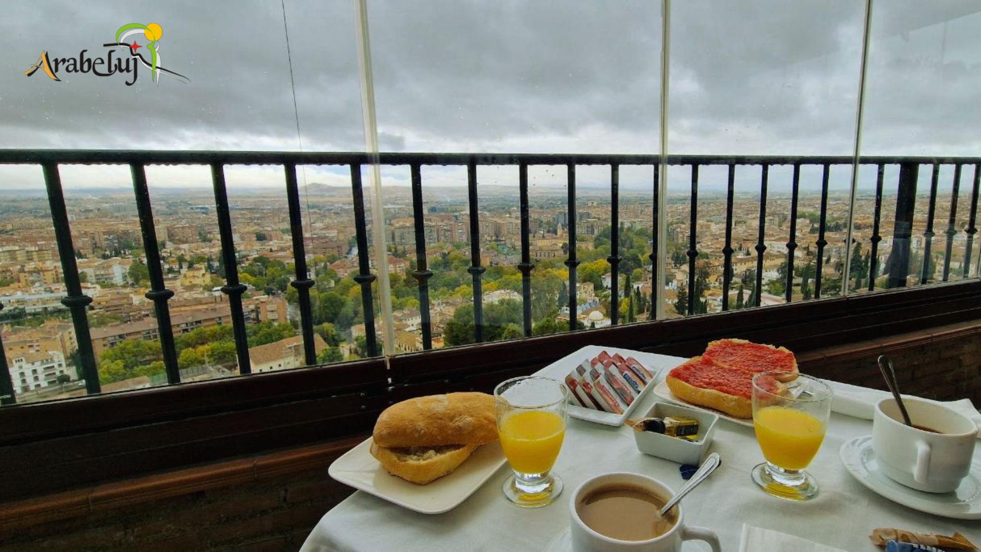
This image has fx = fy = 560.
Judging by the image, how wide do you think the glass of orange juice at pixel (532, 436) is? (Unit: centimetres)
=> ~5.9 cm
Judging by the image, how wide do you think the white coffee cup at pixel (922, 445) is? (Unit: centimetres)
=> ~9.0 cm
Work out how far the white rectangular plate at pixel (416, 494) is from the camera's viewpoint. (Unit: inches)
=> ~20.0 in
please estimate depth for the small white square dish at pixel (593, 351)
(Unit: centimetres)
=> ~83.4 cm
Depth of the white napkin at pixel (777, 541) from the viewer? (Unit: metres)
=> ~0.418 m
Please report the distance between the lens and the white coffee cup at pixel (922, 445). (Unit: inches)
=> ~18.1 in
